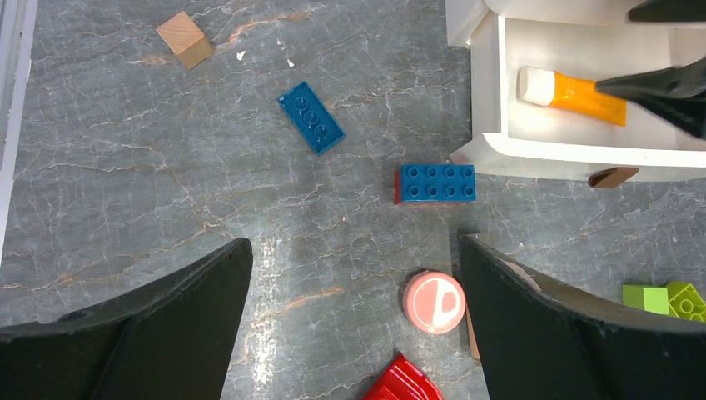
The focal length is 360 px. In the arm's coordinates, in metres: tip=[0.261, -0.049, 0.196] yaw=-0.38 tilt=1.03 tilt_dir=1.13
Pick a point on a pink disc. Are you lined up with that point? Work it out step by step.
Pink disc: at (434, 302)
Where the gripper would land if lowered straight down: (336, 250)
Gap right in the picture ~ 0.085 m
Gap up in the picture ~ -0.047 m
Picture right, in the arm's axes = (cos(yaw), sin(yaw)) = (cos(-0.38), sin(-0.38)) = (0.929, -0.371)
Picture up, in the arm's axes = (-sin(yaw), cos(yaw)) = (0.371, 0.929)
Move = gap right * picture right + gap up * picture up = 0.085 * (0.929, -0.371) + (-0.047) * (0.371, 0.929) = (0.062, -0.075) m
Goal = tip + move = (0.261, -0.049) + (0.062, -0.075) = (0.323, -0.124) m
Distance to move = sqrt(0.062**2 + (-0.075)**2) = 0.097 m
Lined up (within 0.02 m)? 0.097 >= 0.02, so no
